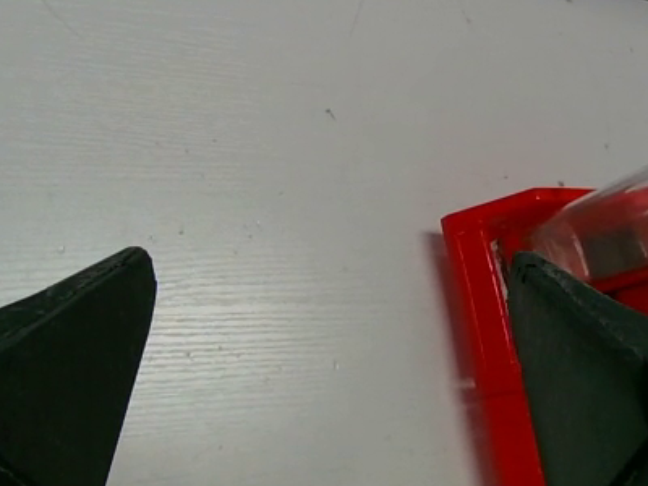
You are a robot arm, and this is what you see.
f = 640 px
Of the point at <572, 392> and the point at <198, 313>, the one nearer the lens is the point at <572, 392>.
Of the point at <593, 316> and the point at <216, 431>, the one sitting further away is the point at <216, 431>.
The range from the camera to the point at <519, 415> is 38.9 centimetres.
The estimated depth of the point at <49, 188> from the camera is 37.2 centimetres.
